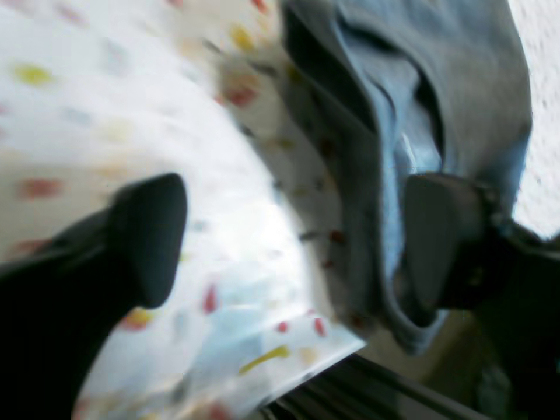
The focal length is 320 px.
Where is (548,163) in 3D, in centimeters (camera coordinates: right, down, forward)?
(37.8, -6.6, 41.9)

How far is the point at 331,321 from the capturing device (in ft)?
0.641

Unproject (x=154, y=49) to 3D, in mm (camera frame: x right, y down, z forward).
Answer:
(-60, -76, 155)

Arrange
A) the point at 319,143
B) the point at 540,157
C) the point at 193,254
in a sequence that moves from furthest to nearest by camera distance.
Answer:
the point at 540,157 > the point at 319,143 > the point at 193,254

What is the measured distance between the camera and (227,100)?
0.570 ft

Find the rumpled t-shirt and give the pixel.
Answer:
(470, 87)

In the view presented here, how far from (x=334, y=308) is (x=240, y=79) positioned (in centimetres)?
14.8

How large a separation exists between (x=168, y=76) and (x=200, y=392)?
0.153 metres

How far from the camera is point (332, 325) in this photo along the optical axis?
195 millimetres

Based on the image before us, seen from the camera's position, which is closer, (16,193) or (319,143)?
(16,193)

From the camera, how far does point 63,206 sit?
0.132 metres

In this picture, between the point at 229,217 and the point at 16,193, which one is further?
the point at 229,217

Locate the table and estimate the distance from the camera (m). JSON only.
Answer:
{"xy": [38, 146], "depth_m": 0.129}

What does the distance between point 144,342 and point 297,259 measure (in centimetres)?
8.9

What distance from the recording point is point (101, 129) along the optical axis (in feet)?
0.463

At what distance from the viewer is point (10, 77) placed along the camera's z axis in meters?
0.126

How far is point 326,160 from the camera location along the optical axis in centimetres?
20.5

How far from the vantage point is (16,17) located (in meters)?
0.127

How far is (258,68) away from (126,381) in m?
0.169
